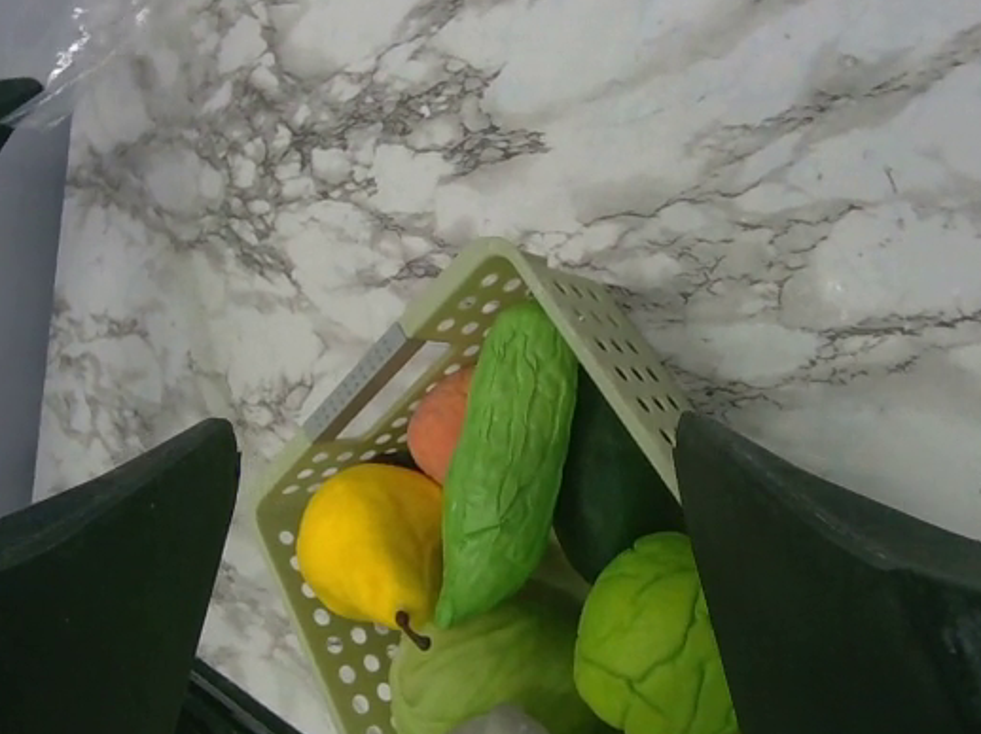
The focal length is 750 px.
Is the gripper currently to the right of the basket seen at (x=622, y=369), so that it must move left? No.
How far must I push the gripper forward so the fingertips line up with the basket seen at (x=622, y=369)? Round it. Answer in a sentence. Counting only the direction the gripper points, the basket seen at (x=622, y=369) is ahead of the jaw tips by 9 cm.
